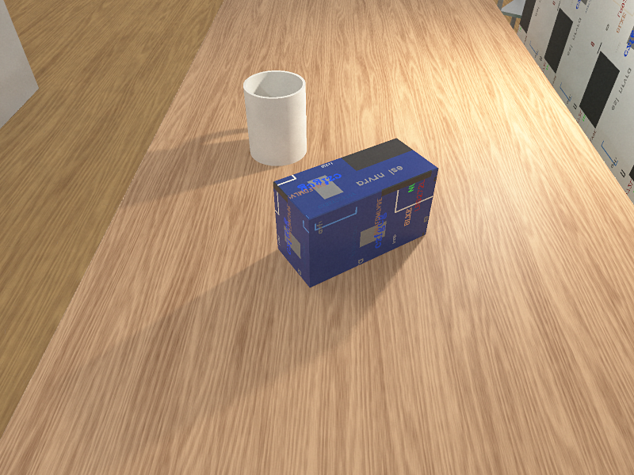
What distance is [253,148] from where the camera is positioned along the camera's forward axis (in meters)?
0.598

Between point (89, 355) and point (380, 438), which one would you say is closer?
point (380, 438)

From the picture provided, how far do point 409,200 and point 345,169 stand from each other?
2.54 inches

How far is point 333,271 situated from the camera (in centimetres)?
46.0

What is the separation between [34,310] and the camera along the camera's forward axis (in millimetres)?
1241

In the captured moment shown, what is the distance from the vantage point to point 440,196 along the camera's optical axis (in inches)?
21.82

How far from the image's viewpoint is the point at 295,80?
58.6 cm

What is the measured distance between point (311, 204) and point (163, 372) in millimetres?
176

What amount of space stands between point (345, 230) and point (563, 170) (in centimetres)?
31.6

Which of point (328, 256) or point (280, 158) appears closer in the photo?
point (328, 256)

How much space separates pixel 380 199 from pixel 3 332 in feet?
3.709

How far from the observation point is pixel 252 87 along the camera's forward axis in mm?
585

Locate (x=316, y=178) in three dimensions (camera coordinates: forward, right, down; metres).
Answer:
(0.440, 0.000, -0.052)

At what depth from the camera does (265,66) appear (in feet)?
2.636

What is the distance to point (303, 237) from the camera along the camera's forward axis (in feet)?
1.393

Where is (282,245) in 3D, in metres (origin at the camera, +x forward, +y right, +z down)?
(0.477, -0.033, 0.007)

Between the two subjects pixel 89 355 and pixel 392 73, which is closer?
pixel 89 355
